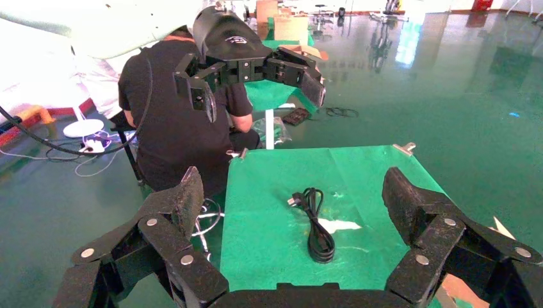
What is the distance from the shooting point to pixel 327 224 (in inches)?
26.61

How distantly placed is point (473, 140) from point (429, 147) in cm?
35.7

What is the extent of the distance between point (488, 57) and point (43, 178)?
4.798 m

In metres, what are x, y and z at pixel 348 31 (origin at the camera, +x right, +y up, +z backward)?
(1.150, 1.936, -4.279)

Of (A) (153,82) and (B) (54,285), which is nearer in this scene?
(A) (153,82)

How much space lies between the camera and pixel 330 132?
6.839 ft

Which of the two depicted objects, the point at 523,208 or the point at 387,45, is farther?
the point at 387,45

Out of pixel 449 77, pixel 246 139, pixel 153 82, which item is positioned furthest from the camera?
pixel 449 77

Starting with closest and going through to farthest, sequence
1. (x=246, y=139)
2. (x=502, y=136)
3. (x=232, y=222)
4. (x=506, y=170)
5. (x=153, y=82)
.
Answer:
1. (x=232, y=222)
2. (x=153, y=82)
3. (x=246, y=139)
4. (x=506, y=170)
5. (x=502, y=136)

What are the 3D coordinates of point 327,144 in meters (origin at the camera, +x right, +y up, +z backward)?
(0.381, 0.091, -1.966)

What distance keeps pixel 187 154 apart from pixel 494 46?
459.4 centimetres

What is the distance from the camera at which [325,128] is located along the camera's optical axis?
214.2cm

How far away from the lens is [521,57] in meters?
3.426

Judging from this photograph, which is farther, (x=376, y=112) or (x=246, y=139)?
(x=376, y=112)

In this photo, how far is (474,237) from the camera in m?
0.094

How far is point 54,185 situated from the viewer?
1952mm

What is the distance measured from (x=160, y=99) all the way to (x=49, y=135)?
227.7 centimetres

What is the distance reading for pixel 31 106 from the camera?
244.3cm

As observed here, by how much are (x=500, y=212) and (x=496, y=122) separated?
3.668 feet

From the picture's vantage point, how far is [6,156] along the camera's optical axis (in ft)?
7.407

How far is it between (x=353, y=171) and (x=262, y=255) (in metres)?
0.403

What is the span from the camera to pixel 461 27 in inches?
177.05

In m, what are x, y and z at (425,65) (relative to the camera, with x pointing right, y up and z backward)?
(1.777, 1.065, -3.238)
